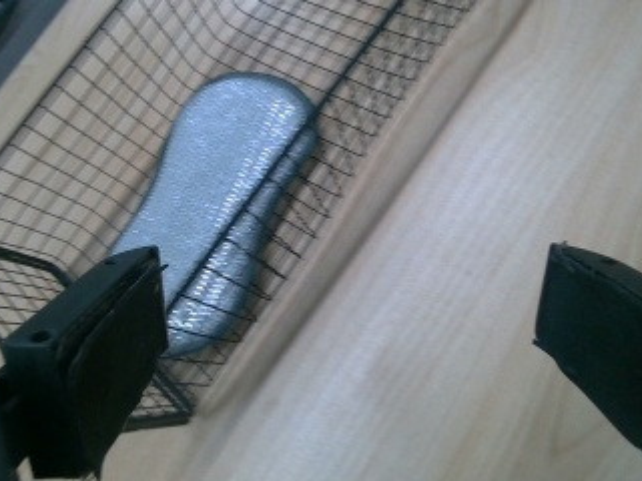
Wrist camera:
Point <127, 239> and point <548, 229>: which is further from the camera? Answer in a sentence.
Point <127, 239> is farther.
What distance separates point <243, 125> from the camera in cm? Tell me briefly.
Close to 24 cm.
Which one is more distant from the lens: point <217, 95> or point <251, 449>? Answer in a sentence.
The farther one is point <217, 95>.
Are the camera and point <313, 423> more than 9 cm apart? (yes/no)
Yes.
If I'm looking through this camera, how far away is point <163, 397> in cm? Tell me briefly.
23 cm.
